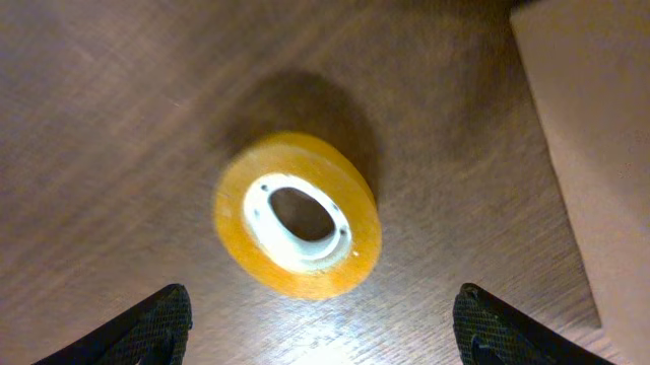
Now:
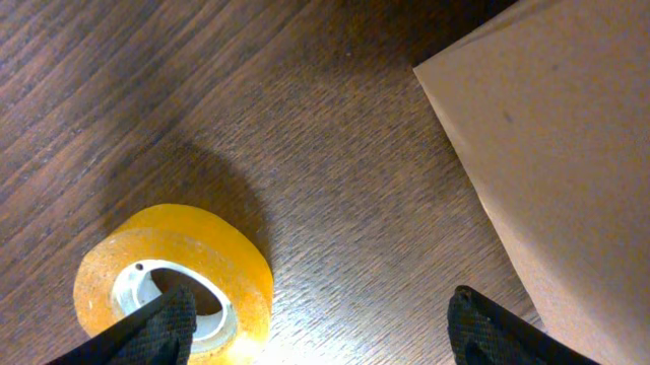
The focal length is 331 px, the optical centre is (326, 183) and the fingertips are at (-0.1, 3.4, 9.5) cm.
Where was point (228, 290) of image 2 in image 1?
[347, 211]
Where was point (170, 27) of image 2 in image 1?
out of view
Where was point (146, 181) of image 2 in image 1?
[276, 111]
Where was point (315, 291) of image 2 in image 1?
[415, 229]
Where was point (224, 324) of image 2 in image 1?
[336, 246]
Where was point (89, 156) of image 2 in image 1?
[229, 87]
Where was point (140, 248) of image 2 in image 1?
[274, 164]
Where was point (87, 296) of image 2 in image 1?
[224, 203]
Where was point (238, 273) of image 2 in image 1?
[358, 194]
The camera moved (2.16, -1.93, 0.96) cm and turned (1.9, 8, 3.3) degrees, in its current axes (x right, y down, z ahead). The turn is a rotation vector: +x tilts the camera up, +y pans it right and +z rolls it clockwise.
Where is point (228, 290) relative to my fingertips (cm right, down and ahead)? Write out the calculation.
Match in image 1: (347, 211)
Lens distortion: small
Without the rotation = (347, 211) rotated by (-1.9, -8, -3.3) degrees = (303, 222)
Shift in x = 303 - 228 = 75 px
Pixels from centre = 303 - 326 = -23 px
Depth = (focal length * move right - pixels from centre * move ahead) / shift = (331 * 2.16 - (-23) * 0.96) / 75 = (714.96 - (-22.08)) / 75 = 737.04 / 75 = 9.8 cm
Right of the camera = (x - centre x) * depth / focal length = (228 - 326) * 9.8 / 331 = -2.9 cm
Down from the camera = (y - centre y) * depth / focal length = (290 - 183) * 9.8 / 331 = 3.2 cm
Offset = (right, down, depth) - fingertips = (-2.9, 3.2, 9.8) - (-0.1, 3.4, 9.5) = (-2.8, -0.2, 0.3) cm
Between the fingers? maybe
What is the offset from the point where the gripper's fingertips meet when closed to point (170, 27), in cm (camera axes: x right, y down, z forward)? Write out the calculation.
Match in image 1: out of view, so can't triangulate
Depth by eye ≈ 9.2 cm
Right of the camera = (x - centre x) * depth / focal length = (170 - 326) * 9.2 / 331 = -4.3 cm
Down from the camera = (y - centre y) * depth / focal length = (27 - 183) * 9.2 / 331 = -4.3 cm
Offset = (right, down, depth) - fingertips = (-4.3, -4.3, 9.2) - (-0.1, 3.4, 9.5) = (-4.2, -7.7, -0.3) cm
Between the fingers? no
